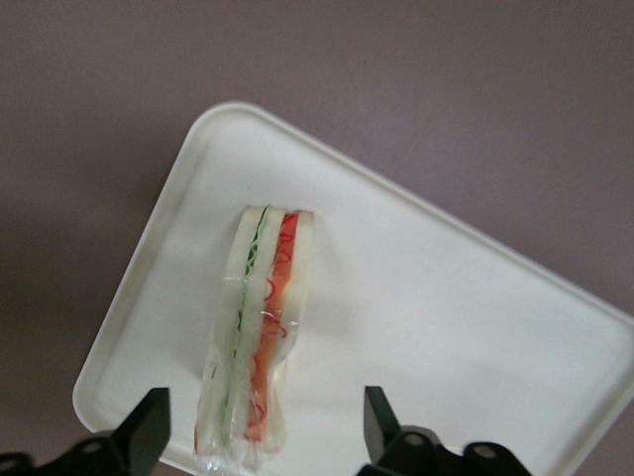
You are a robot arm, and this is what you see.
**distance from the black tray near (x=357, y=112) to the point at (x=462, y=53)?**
I don't see a black tray.

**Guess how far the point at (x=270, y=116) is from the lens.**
about 252 mm

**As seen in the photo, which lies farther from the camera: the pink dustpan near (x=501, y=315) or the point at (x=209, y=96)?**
I can't spot any pink dustpan.

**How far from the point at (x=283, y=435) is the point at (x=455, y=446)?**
about 176 mm

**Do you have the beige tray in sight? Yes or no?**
yes

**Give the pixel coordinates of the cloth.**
I'd need a view that shows the cloth, and this one doesn't.

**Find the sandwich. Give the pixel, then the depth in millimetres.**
(x=260, y=317), 216 mm

